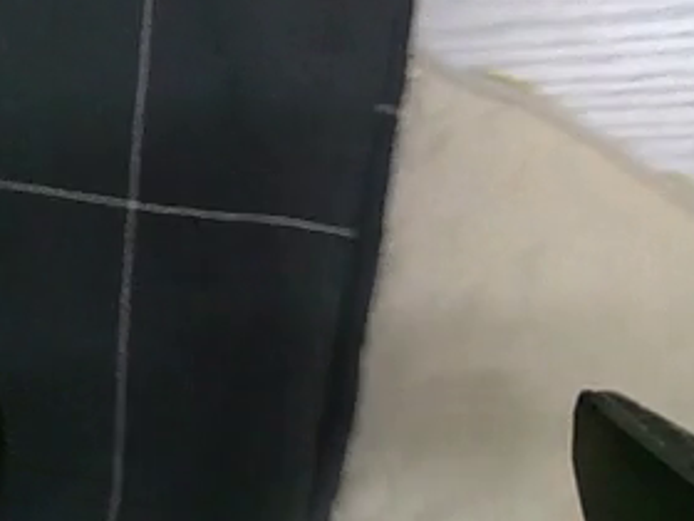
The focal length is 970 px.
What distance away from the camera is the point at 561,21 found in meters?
0.250

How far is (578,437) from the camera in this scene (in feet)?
0.490

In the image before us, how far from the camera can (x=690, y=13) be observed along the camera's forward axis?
24.8cm

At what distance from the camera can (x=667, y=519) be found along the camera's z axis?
10.9 centimetres

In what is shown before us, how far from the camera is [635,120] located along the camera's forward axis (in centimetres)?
25.2

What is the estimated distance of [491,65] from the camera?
25.3cm
